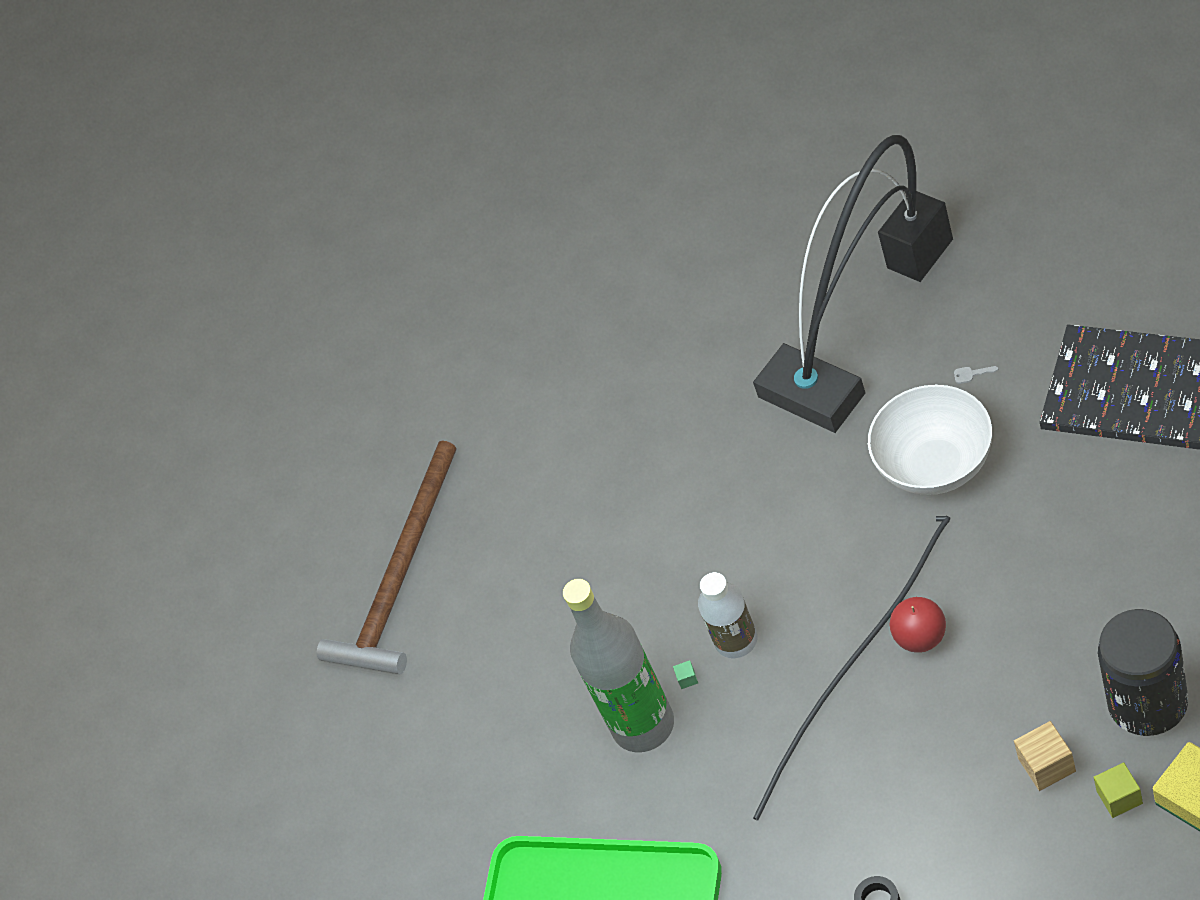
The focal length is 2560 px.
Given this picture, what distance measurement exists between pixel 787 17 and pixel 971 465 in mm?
820

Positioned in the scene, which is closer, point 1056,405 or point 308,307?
point 1056,405

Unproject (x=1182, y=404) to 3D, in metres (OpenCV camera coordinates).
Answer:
(0.688, -0.054, 3.023)

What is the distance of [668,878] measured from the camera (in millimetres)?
2856

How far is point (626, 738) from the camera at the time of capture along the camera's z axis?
293.5cm

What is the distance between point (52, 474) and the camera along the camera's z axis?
3426 mm

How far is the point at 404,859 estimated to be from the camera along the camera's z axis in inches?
116.47

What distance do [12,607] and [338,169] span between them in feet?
2.546

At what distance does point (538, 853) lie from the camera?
2.915 meters

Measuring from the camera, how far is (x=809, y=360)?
3121 mm

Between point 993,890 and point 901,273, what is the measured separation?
33.79 inches

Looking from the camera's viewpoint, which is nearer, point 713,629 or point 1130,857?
point 1130,857

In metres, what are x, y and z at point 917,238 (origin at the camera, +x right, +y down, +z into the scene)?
(0.395, -0.263, 3.184)

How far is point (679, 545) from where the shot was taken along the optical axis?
122.35 inches

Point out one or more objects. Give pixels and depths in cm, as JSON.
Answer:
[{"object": "key", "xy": [969, 373], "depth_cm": 313.9}, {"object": "cube", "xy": [1118, 790], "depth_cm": 274.3}]

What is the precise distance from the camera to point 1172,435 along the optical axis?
3002mm

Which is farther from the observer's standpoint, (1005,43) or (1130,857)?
(1005,43)

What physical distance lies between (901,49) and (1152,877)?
1263 millimetres
